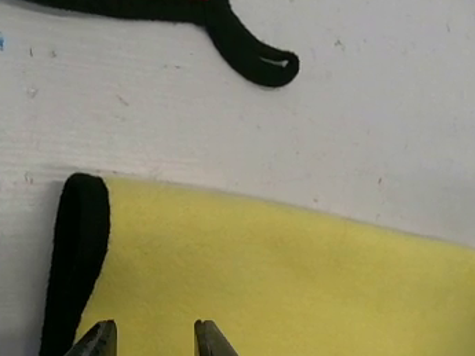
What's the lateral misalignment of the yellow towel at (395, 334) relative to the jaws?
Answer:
113 mm to the right
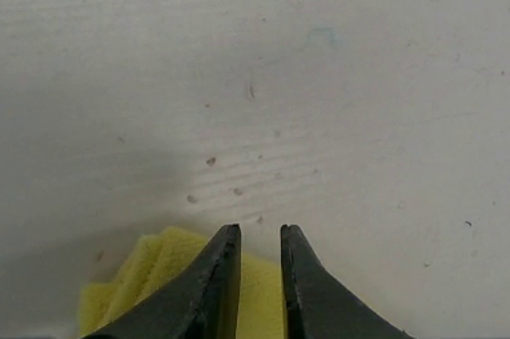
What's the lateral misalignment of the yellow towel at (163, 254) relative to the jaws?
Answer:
35 mm to the left
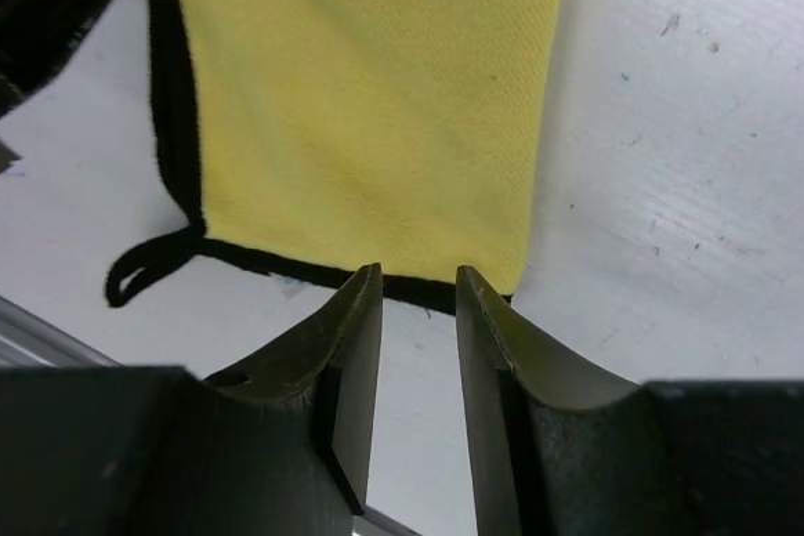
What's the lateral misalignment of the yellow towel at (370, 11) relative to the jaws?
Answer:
16 mm to the left
